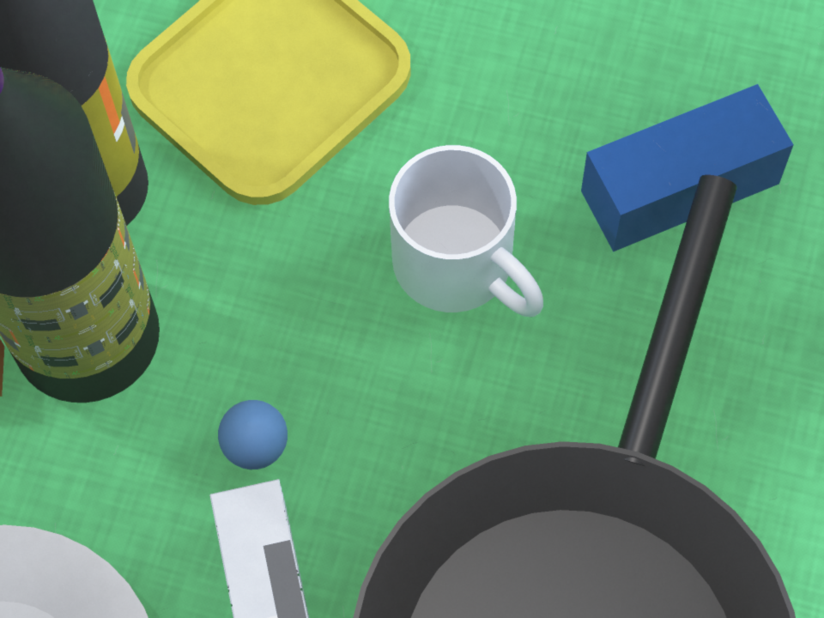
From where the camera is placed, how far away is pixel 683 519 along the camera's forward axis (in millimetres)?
1031

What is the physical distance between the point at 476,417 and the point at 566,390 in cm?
5.6

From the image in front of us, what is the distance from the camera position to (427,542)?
3.368ft

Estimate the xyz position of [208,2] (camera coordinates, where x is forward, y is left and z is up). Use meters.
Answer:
(1.183, 0.130, 0.196)

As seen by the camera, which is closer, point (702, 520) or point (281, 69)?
point (702, 520)

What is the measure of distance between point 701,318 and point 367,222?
0.21 m

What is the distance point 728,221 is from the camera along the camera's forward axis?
1.13m

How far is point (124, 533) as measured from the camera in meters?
1.06

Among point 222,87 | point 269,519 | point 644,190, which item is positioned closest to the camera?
point 269,519

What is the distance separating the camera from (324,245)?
1126mm

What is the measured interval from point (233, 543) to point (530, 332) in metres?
0.22

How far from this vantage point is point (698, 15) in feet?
3.89

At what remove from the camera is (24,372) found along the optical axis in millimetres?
1075

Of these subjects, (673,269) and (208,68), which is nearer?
(673,269)

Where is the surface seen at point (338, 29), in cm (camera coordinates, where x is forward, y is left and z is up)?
(118.2, 4.7, 17.9)

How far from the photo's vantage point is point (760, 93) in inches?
43.51

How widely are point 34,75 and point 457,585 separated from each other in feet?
1.21

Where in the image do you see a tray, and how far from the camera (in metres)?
(268, 87), 1.166 metres

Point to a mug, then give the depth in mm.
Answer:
(457, 221), 1126 mm
